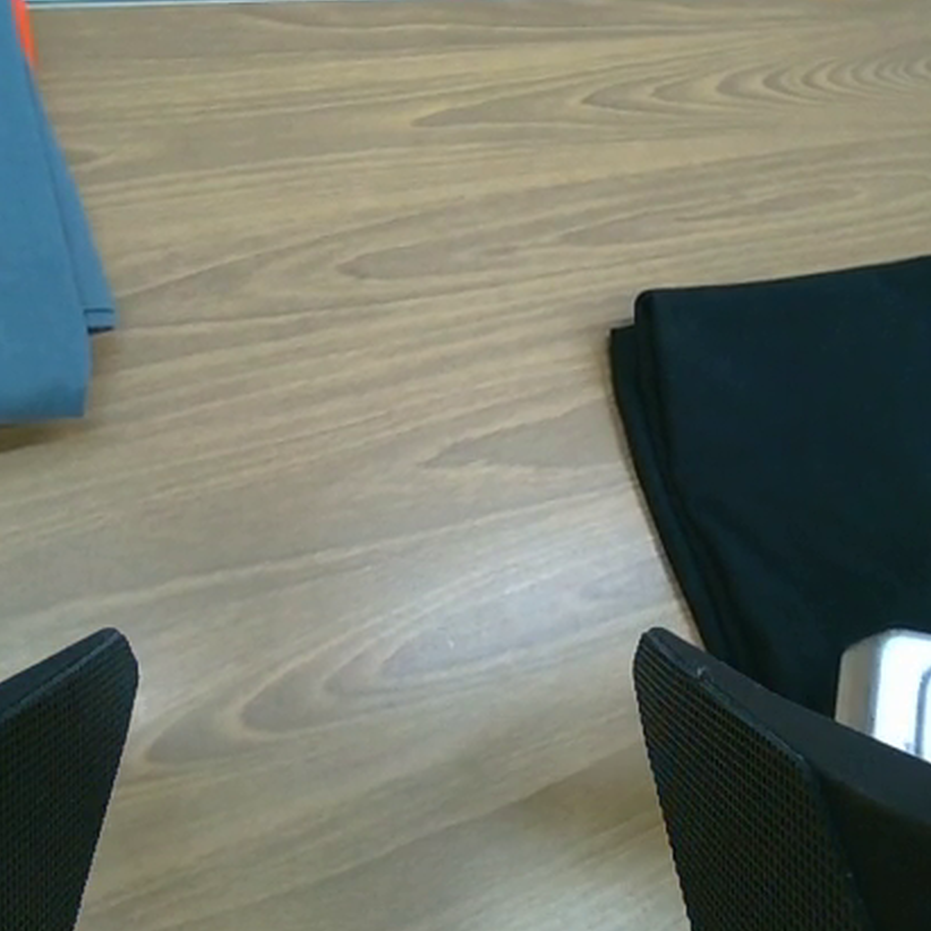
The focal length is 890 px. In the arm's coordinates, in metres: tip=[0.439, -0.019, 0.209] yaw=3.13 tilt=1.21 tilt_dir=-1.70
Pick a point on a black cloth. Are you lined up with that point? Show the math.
Black cloth: at (859, 470)
Spot straight below the gripper: (240, 737)
Gap right in the image ~ 0.294 m
Gap up in the image ~ 0.135 m
Image right, in the arm's axes = (cos(yaw), sin(yaw)) = (cos(3.13), sin(3.13)) = (-1.000, 0.012)
Image up, in the arm's axes = (-sin(yaw), cos(yaw)) = (-0.012, -1.000)
Move = gap right * image right + gap up * image up = 0.294 * (-1.000, 0.012) + 0.135 * (-0.012, -1.000) = (-0.296, -0.131) m
New position = tip + move = (0.439, -0.019) + (-0.296, -0.131) = (0.143, -0.150) m
Length of the move = sqrt((-0.296)**2 + (-0.131)**2) = 0.324 m
Lined up (within 0.02 m)? 0.324 >= 0.02, so no
